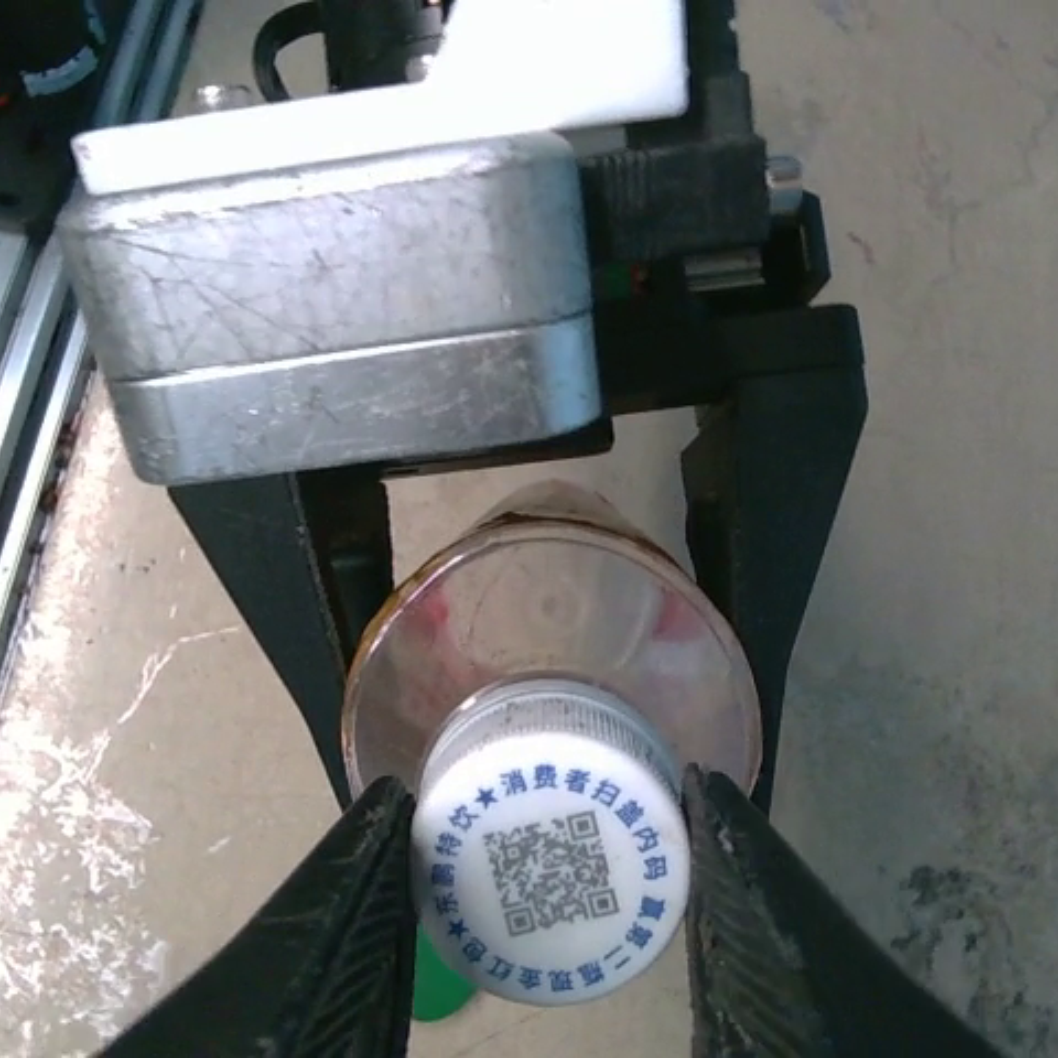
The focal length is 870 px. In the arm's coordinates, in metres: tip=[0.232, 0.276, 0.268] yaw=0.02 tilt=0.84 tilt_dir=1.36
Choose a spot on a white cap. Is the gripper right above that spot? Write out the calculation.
White cap: at (549, 843)
Where the gripper would land: (551, 818)
Gap right in the image ≈ -0.002 m
Gap up in the image ≈ -0.002 m
Image right, in the arm's axes = (cos(yaw), sin(yaw)) = (cos(0.02), sin(0.02)) = (1.000, 0.020)
Image up, in the arm's axes = (-sin(yaw), cos(yaw)) = (-0.020, 1.000)
Move = gap right × image right + gap up × image up = -0.002 × (1.000, 0.020) + (-0.002) × (-0.020, 1.000) = (-0.002, -0.002) m
Goal = tip + move = (0.232, 0.276) + (-0.002, -0.002) = (0.230, 0.274) m
Distance to move = √((-0.002)² + (-0.002)²) = 0.003 m
Lined up (within 0.02 m)? 0.003 < 0.02, so yes
